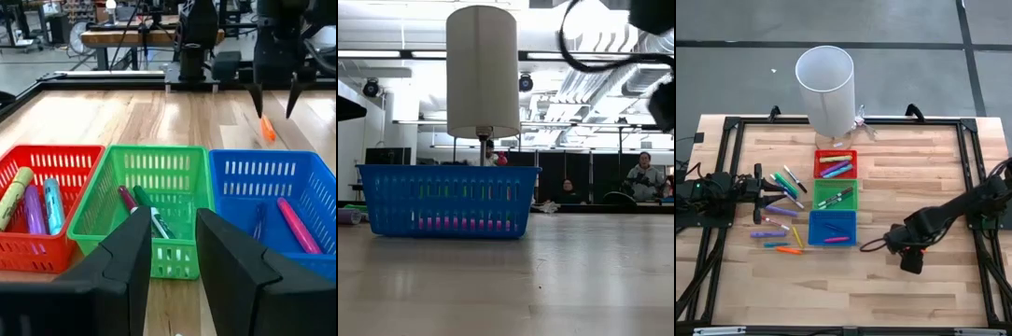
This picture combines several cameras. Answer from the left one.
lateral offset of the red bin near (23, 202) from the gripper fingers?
left: 151 mm
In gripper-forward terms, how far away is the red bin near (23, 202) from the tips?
202 mm
